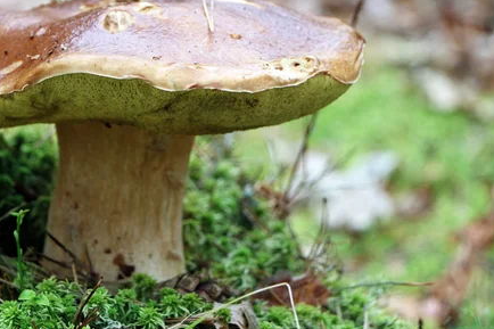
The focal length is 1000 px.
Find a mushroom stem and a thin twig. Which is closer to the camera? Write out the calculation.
Mushroom stem: pixel (120, 199), depth ≈ 34.1 cm
Thin twig: pixel (359, 8), depth ≈ 40.0 cm
Depths: 34.1 < 40.0
Closer to the camera: mushroom stem
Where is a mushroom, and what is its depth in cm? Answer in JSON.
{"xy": [129, 99], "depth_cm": 28.6}
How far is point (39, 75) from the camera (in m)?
0.279
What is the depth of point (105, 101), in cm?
28.9
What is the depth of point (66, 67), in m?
0.275
